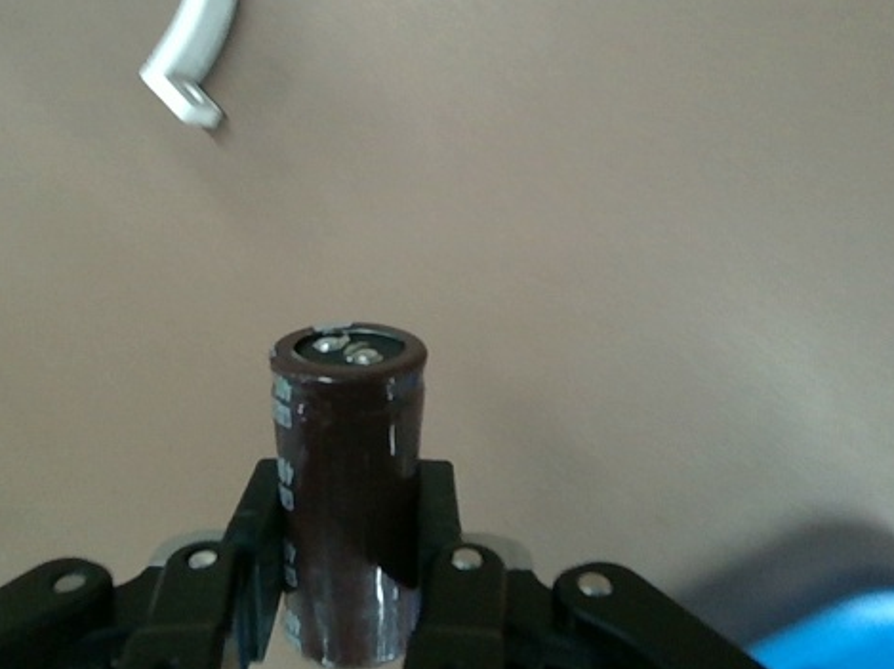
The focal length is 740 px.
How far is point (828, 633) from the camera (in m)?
0.274
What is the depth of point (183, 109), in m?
0.287
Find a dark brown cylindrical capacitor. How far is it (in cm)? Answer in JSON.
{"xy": [347, 380], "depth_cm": 12.5}
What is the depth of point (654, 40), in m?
0.281
